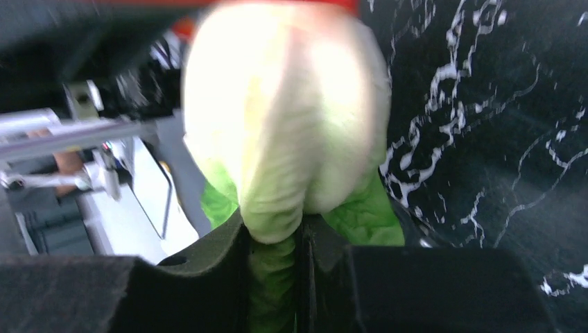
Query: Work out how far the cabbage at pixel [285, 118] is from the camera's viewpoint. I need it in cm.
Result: 9.4 cm.
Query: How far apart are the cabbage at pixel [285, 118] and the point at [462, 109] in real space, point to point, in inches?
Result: 6.1 in.
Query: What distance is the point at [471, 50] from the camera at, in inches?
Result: 7.2 in.
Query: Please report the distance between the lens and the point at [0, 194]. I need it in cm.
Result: 82.4 cm.
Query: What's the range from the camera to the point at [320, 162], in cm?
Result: 10.5 cm.
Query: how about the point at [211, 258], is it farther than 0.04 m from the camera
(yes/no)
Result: Yes.
